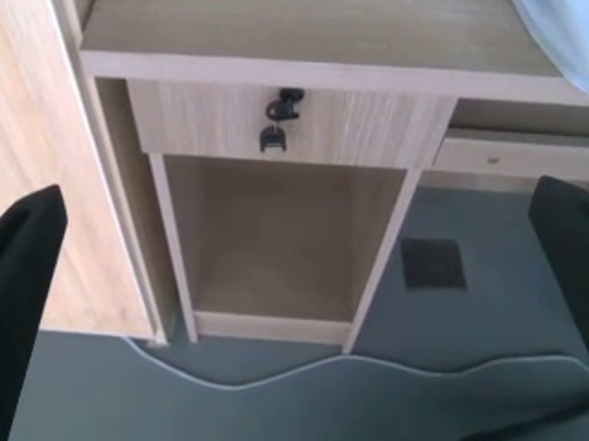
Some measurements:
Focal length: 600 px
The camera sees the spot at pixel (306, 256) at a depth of 109.0 cm.
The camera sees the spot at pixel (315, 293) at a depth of 105.3 cm.
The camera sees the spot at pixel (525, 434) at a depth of 107.7 cm.
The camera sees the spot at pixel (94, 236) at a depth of 75.0 cm.
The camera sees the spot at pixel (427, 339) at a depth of 115.9 cm.
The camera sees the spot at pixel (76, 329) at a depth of 100.7 cm.
